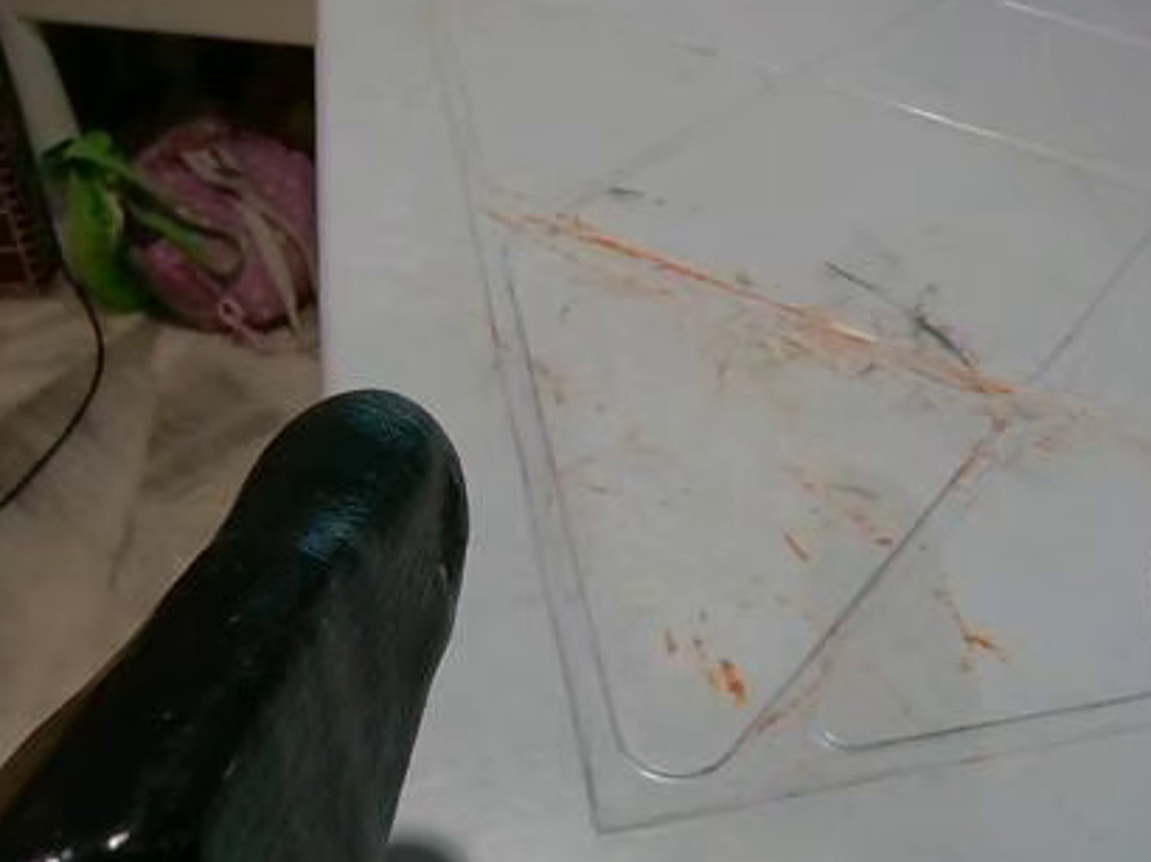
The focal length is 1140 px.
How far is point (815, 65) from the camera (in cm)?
33.2
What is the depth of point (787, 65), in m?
0.329
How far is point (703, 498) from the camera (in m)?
0.190
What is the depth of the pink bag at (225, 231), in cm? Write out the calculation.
Actual span ≈ 22.1 cm
Edges: (225, 122), (225, 329)
Apparent span = 329 − 122 = 207 px
Depth = focal length × actual span / apparent span = 1140 × 22.1 / 207 = 121.7 cm
